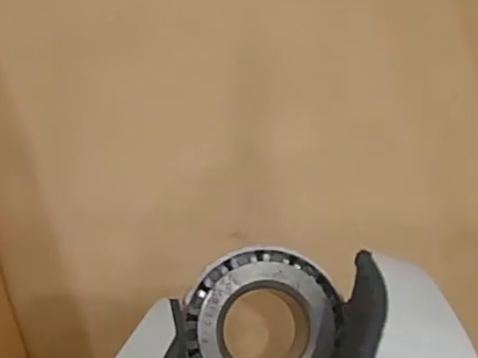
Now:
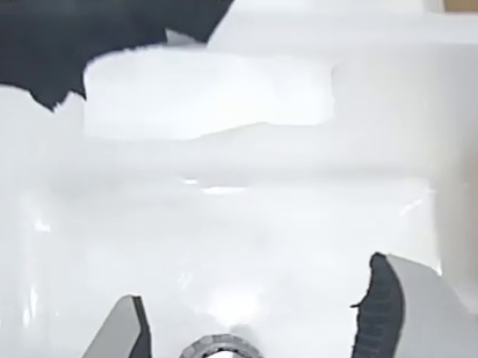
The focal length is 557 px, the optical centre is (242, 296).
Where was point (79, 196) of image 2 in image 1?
out of view
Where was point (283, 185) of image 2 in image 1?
out of view
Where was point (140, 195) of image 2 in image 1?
out of view
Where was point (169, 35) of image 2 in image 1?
out of view
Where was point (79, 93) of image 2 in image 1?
out of view
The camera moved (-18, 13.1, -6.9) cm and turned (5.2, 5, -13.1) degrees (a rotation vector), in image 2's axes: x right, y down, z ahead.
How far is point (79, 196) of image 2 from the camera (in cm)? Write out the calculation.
Match in image 1: out of view, so can't triangulate
Estimated depth: about 21.8 cm
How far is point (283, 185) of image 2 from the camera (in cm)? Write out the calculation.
Match in image 1: out of view, so can't triangulate
Estimated depth: about 22.5 cm
